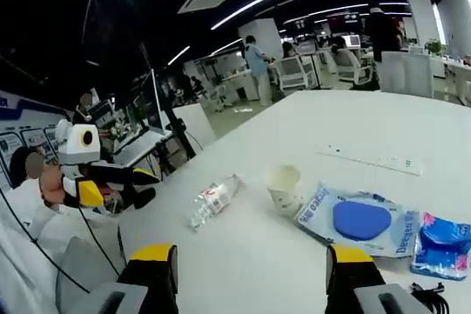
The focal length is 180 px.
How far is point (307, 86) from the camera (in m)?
2.674
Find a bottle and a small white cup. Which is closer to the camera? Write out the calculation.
Bottle: at (214, 198), depth ~ 38.8 cm
Small white cup: at (284, 179), depth ~ 33.9 cm
Comparison: 33.9 < 38.8
Answer: small white cup
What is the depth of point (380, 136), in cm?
42.8
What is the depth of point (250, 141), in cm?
67.6
